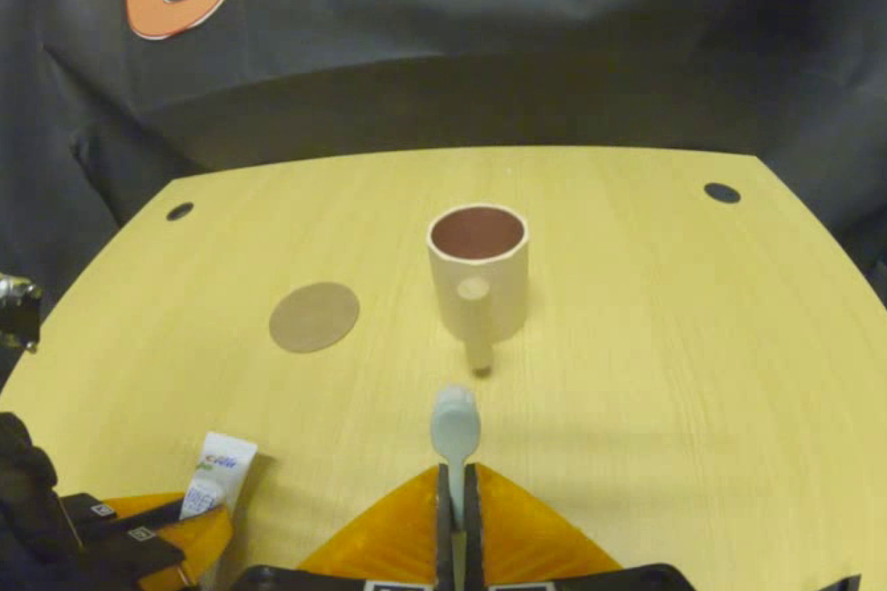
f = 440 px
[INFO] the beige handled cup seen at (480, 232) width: 0.068 meters
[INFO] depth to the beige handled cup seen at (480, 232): 0.364 meters
